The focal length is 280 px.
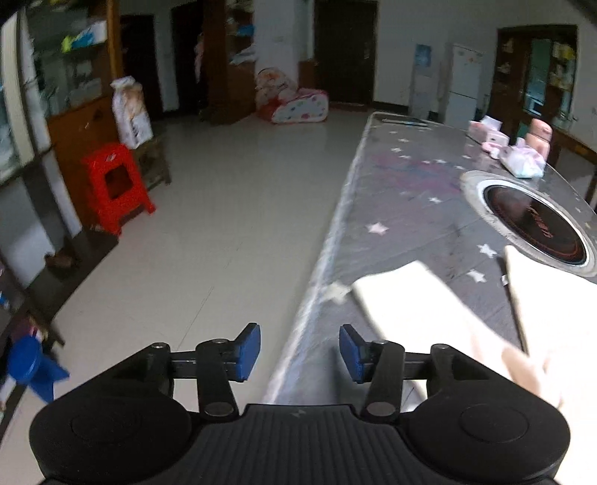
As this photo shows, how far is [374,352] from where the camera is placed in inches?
3.92

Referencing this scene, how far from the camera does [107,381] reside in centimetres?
6.2

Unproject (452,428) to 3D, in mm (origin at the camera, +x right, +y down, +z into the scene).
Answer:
(35, 38, 49)

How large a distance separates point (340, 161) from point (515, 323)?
2.16 meters

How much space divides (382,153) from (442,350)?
19.71 inches

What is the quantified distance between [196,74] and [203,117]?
2.270 ft

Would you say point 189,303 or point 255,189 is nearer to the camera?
point 189,303

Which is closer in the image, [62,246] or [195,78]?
[62,246]

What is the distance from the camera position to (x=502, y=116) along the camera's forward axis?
3.04 meters

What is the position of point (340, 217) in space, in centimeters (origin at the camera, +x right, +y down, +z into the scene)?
(4.9, -5.4, 32.9)

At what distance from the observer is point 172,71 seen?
336.2cm

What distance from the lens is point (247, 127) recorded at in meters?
3.06

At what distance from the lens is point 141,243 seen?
1.40 m

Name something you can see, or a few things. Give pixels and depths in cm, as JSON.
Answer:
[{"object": "red stool", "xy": [115, 186], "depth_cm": 137.6}]

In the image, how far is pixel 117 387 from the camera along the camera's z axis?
6.0 centimetres

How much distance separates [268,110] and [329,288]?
3580mm

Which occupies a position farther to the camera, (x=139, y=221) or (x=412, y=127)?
(x=139, y=221)

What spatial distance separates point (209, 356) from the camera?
88 mm
